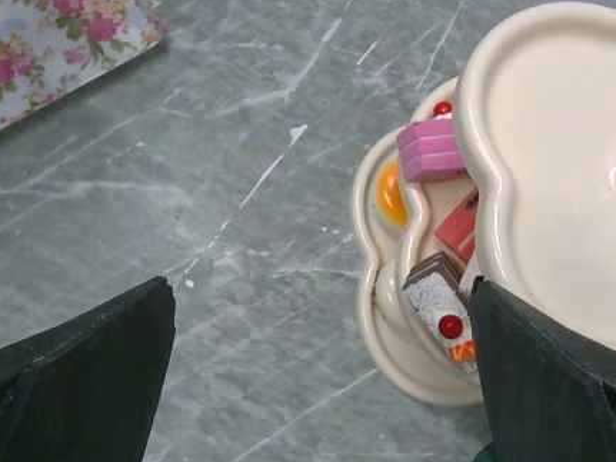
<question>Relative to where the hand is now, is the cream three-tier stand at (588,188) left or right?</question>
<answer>right</answer>
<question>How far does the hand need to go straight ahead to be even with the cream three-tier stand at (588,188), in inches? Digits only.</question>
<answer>4.1</answer>
